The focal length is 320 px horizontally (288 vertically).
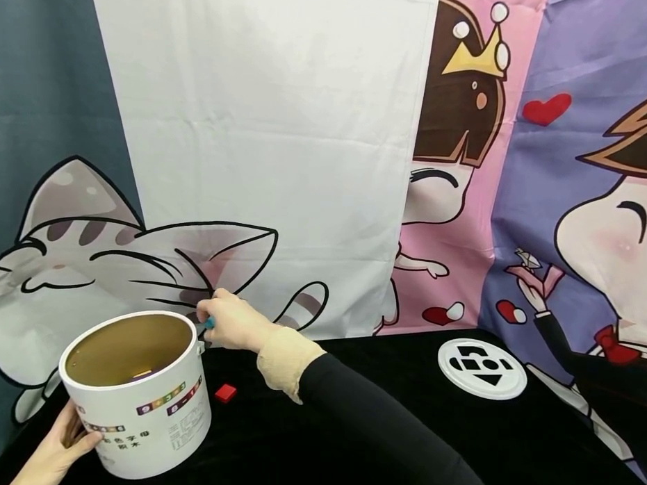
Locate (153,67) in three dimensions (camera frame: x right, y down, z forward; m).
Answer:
(-0.259, -0.294, 0.494)

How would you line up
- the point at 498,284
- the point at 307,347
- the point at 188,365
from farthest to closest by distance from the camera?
the point at 498,284 → the point at 188,365 → the point at 307,347

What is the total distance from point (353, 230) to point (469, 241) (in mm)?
259

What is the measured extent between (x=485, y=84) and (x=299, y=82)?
340mm

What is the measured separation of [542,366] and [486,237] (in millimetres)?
325

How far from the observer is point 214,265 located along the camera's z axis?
66.1 centimetres

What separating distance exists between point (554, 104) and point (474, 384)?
60.5 cm

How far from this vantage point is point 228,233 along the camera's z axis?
636 millimetres

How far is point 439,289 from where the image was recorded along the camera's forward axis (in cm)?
79.7

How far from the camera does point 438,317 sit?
2.709 feet

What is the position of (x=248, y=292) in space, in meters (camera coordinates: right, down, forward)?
(-0.164, 0.121, 0.707)

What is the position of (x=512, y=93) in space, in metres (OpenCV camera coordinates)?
(0.351, -0.308, 0.608)

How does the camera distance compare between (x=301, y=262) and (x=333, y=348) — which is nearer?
(x=301, y=262)

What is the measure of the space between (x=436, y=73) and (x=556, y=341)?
1.967 ft

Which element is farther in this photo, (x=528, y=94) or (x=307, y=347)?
(x=528, y=94)

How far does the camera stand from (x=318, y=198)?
626 millimetres

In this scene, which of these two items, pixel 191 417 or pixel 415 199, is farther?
pixel 415 199

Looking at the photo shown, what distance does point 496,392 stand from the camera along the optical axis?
2.142 feet

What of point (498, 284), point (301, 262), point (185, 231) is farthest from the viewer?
point (498, 284)

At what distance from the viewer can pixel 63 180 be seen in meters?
0.561

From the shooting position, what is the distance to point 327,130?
0.574 metres

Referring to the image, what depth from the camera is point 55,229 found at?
0.585 meters

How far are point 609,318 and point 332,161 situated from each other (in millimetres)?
551
